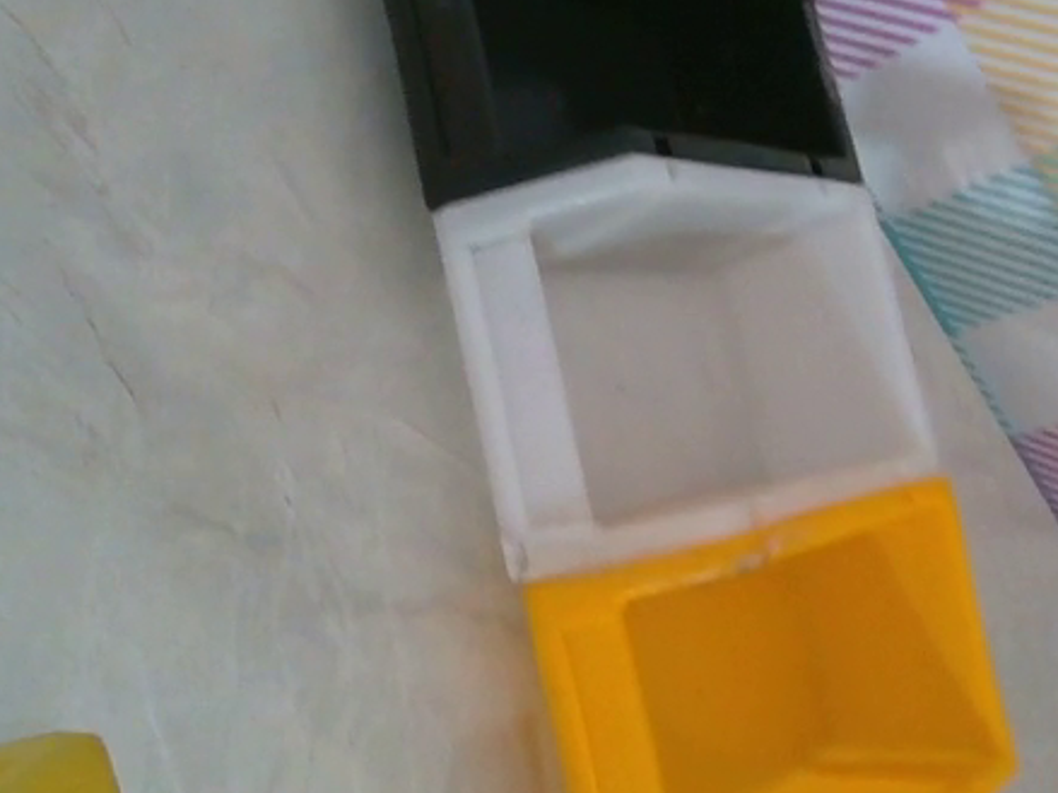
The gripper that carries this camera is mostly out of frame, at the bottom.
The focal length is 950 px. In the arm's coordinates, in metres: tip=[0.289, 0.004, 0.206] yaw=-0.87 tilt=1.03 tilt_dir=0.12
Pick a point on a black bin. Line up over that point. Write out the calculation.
Black bin: pixel (591, 3)
Where the gripper would land: (50, 769)
Error right in the picture ≈ 0.159 m
Error up in the picture ≈ 0.316 m
Picture right, in the arm's axes = (cos(yaw), sin(yaw)) = (cos(-0.87), sin(-0.87)) = (0.645, -0.764)
Picture up, in the arm's axes = (-sin(yaw), cos(yaw)) = (0.764, 0.645)
Move = error right × picture right + error up × picture up = 0.159 × (0.645, -0.764) + 0.316 × (0.764, 0.645) = (0.344, 0.082) m
Goal = tip + move = (0.289, 0.004) + (0.344, 0.082) = (0.633, 0.086) m
Length of the move = √(0.344² + 0.082²) = 0.354 m
Lined up before the move (within 0.02 m)? 0.354 ≥ 0.02, so no
